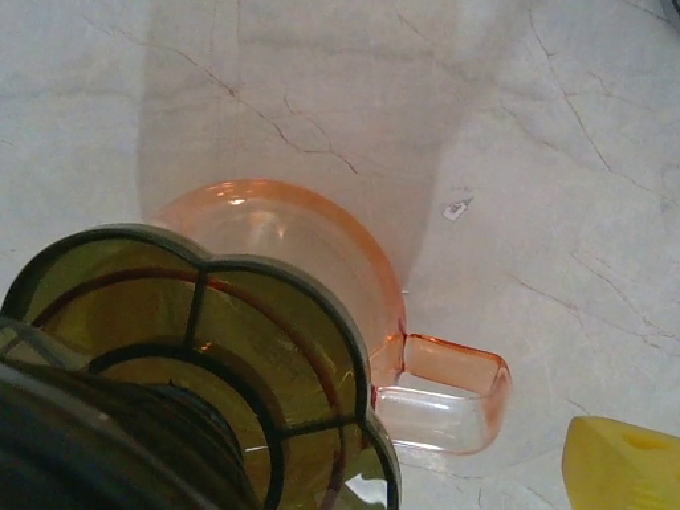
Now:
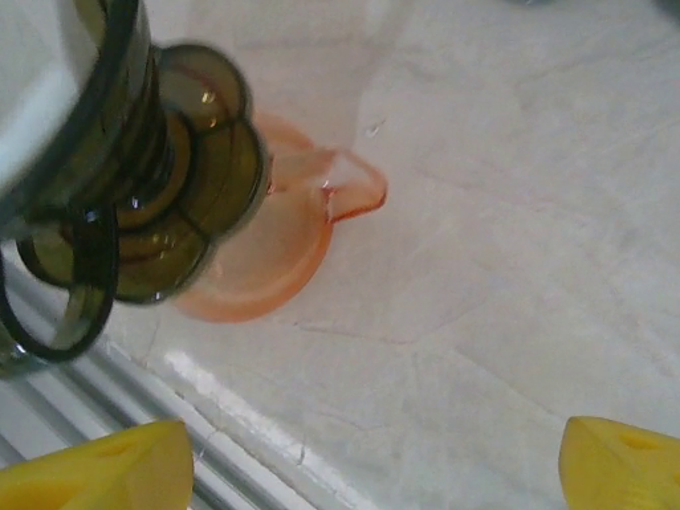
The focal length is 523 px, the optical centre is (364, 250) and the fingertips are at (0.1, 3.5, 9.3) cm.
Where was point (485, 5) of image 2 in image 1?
[642, 35]
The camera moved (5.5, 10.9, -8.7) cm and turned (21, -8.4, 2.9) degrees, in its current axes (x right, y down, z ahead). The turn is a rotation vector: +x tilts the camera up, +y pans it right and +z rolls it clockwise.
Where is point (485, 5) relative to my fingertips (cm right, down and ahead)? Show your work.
Match in image 1: (642, 35)
Lens distortion: small
With the camera's turn undone = (642, 35) rotated by (-21, 8.4, -2.9) degrees = (713, 213)
Parallax in x = 713 - 485 = 228 px
Pixels from centre = 713 - 364 = 349 px
Depth = (focal length × move right - pixels from centre × move ahead) / parallax = (523 × 5.5 - 349 × (-8.7)) / 228 = (2876.5 - (-3036.3)) / 228 = 5912.8 / 228 = 25.9 cm
Right of the camera = (x - centre x) × depth / focal length = (485 - 364) × 25.9 / 523 = 6.0 cm
Down from the camera = (y - centre y) × depth / focal length = (5 - 250) × 25.9 / 523 = -12.1 cm
From the fingertips = (right, down, depth) - fingertips = (6.0, -12.1, 25.9) - (0.1, 3.5, 9.3) = (5.9, -15.6, 16.6) cm
If I closed now, would that point be between the fingertips? no
